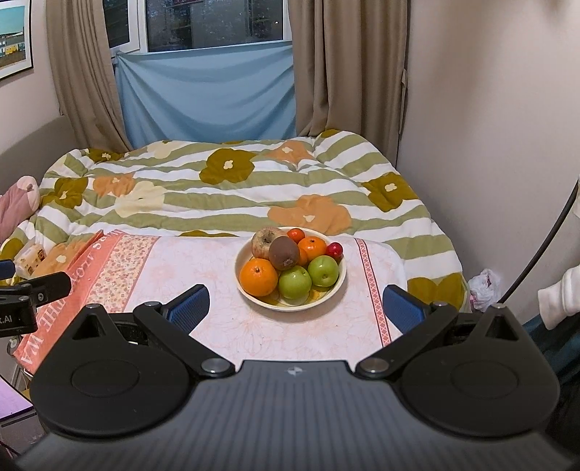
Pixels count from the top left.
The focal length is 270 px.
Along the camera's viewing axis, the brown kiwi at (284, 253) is four hundred fourteen millimetres out.
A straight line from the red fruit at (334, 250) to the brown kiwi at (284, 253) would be one hundred three millimetres long.
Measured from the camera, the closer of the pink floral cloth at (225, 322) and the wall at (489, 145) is the pink floral cloth.
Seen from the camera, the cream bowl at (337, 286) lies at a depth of four hundred twenty-eight millimetres.
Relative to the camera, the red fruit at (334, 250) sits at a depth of four hundred sixty-nine millimetres.
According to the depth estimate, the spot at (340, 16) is one thousand thirty-nine millimetres from the camera.
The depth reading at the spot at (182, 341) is sixty-six millimetres.
